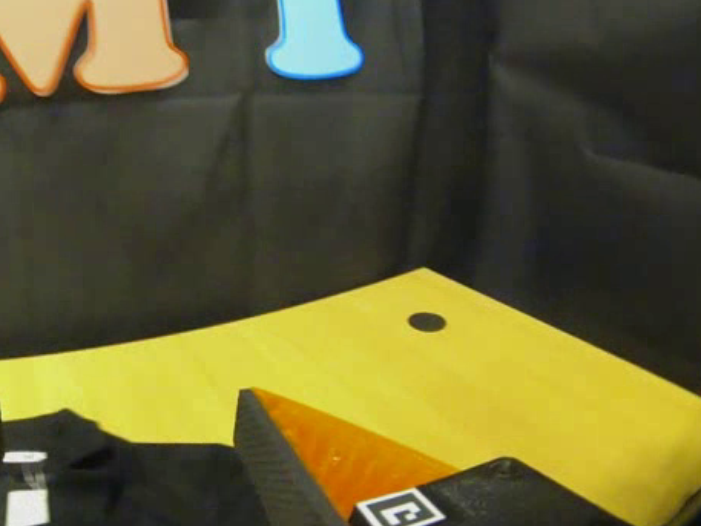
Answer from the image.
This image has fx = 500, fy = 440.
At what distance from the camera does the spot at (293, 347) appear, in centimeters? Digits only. 56.0
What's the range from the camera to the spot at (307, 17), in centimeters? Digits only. 55.6
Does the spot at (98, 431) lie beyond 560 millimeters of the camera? No.
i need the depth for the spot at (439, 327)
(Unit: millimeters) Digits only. 621
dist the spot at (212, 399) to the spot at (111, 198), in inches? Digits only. 10.9
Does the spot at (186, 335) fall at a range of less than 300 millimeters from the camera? No.
